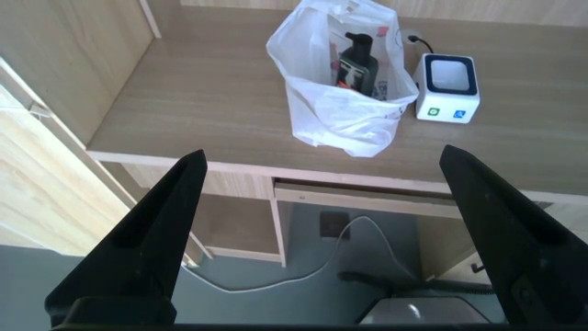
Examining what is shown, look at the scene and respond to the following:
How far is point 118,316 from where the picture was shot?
66 mm

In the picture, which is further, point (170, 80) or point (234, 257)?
point (234, 257)

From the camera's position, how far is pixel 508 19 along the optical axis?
27.49 inches

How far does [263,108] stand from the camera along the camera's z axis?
561mm

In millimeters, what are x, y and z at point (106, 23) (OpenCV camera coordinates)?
(-327, -262, 535)

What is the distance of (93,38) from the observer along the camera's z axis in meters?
0.509

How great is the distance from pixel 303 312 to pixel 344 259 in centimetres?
22.7

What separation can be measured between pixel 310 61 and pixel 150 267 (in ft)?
1.823

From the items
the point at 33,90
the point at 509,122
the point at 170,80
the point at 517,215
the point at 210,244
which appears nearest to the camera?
the point at 517,215

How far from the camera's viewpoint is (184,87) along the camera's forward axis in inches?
23.31

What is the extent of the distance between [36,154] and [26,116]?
0.114 metres

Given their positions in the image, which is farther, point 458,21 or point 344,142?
point 458,21

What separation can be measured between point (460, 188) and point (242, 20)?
73.2cm

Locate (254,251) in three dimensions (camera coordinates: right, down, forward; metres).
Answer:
(-0.124, 0.267, 1.018)

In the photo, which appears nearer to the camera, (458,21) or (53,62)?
(53,62)

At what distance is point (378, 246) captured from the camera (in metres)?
1.118

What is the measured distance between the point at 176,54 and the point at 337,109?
1.331 feet

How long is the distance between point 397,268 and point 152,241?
1120mm

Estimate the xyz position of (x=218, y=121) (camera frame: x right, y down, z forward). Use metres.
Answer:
(-0.130, -0.089, 0.544)

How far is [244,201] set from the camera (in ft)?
3.616

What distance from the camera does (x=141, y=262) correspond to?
0.080 meters

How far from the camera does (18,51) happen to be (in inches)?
15.33

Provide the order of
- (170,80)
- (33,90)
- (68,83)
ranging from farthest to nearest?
1. (170,80)
2. (68,83)
3. (33,90)
